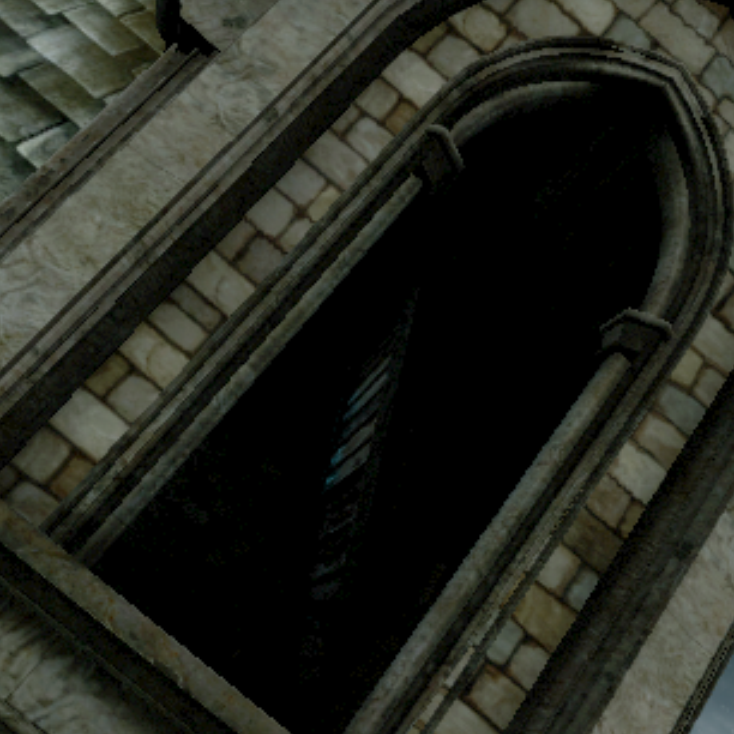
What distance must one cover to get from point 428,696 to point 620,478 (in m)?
1.70

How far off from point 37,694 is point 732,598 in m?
3.62

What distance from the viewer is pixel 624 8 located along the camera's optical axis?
19.0ft

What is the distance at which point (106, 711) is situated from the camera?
3.20m

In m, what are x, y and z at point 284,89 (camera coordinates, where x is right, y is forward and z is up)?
(-0.48, 4.47, 1.44)

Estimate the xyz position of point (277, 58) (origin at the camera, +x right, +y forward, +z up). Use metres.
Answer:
(-0.52, 4.51, 1.61)

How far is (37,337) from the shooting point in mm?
3549

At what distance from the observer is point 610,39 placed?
5.62 m

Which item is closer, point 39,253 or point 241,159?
point 39,253

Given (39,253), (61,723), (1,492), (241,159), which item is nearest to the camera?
(61,723)

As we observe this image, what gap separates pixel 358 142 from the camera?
4.77m

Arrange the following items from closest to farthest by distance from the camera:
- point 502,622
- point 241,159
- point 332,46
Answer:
point 502,622, point 241,159, point 332,46

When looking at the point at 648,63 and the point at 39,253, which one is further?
the point at 648,63

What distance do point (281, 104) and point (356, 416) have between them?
302 inches

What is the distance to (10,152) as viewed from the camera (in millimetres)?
5970

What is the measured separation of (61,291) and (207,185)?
38.3 inches

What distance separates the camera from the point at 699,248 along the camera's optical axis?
211 inches

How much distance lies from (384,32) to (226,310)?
2.00 metres

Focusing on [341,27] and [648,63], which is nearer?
[341,27]

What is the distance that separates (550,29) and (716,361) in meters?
2.34

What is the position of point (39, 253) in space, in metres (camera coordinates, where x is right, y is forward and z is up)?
(-1.59, 3.69, 0.52)

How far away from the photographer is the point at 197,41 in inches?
180

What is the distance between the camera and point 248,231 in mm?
4341
